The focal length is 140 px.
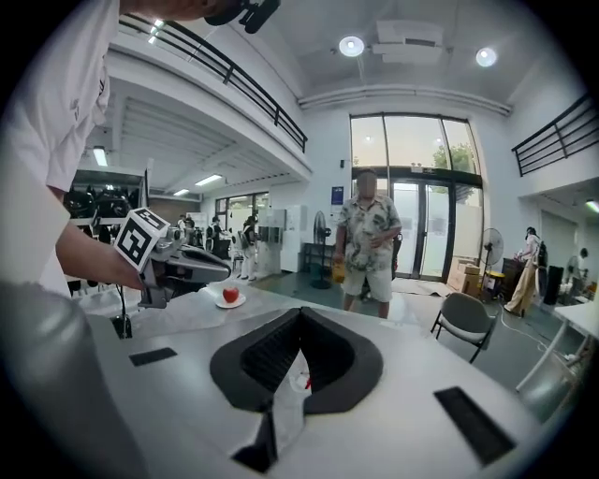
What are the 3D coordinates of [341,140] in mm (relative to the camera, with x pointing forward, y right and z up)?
(3235, 1105, 2622)

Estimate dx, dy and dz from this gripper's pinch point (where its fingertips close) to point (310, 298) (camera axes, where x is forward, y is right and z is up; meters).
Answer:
(2.084, 0.182, -0.909)

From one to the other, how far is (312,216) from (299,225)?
47.1 cm

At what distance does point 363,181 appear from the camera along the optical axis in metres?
1.160

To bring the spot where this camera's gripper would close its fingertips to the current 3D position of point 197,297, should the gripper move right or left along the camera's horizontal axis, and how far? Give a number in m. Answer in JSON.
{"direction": "left", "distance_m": 0.538}

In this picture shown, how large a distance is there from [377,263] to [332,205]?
2.512 metres

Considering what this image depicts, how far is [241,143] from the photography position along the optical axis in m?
1.889

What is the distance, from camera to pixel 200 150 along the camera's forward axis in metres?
2.283

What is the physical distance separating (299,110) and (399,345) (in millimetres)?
5162

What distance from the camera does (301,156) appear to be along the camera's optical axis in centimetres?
289.6

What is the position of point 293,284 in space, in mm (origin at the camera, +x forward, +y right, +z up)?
(2742, -120, -903)

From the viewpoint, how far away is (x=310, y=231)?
3705mm

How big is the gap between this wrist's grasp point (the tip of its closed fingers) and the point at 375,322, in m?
0.628

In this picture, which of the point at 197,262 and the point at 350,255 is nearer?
the point at 197,262

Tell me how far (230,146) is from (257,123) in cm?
84.3

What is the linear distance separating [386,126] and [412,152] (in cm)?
103.2

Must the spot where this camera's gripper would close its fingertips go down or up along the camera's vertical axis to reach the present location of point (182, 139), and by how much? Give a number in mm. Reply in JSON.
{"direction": "up", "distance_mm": 1868}

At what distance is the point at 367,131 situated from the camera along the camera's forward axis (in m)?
3.131

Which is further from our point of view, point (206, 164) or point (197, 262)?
point (206, 164)

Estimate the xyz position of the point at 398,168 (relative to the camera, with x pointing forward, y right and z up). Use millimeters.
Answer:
(2874, 2441, 1750)

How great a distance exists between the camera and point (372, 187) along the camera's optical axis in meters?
1.142

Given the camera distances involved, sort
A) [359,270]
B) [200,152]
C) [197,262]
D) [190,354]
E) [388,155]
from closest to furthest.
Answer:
[197,262] → [190,354] → [359,270] → [200,152] → [388,155]

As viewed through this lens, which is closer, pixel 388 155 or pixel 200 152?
pixel 200 152

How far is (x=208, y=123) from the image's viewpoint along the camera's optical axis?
1335 mm

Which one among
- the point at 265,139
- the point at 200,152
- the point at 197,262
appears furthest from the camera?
the point at 200,152

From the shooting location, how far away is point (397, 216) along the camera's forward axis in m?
1.127

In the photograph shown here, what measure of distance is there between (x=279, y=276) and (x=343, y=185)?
108.91 inches
